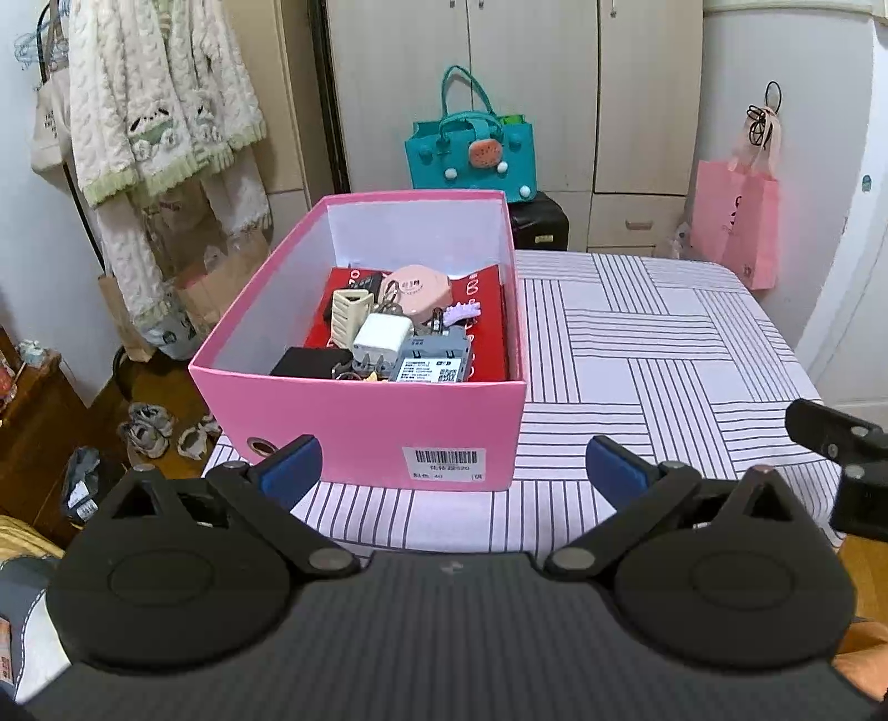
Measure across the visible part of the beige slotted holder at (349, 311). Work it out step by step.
Real span: about 5.7 cm
Edge pixels: (350, 350), (353, 289)
Apparent span = sqrt((353 - 350)^2 + (350 - 289)^2) = 61 px
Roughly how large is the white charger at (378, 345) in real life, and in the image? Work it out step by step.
Real span: about 4.7 cm
Edge pixels: (370, 363), (394, 315)
Apparent span = sqrt((394 - 370)^2 + (363 - 315)^2) = 54 px
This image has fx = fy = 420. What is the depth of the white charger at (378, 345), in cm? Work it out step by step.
Depth = focal length * real span / apparent span = 420 * 4.7 / 54 = 36.6 cm
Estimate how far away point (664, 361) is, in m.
0.369
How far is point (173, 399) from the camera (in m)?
1.227
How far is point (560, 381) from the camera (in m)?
0.357
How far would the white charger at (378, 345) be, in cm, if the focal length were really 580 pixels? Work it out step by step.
Depth = focal length * real span / apparent span = 580 * 4.7 / 54 = 50.5 cm
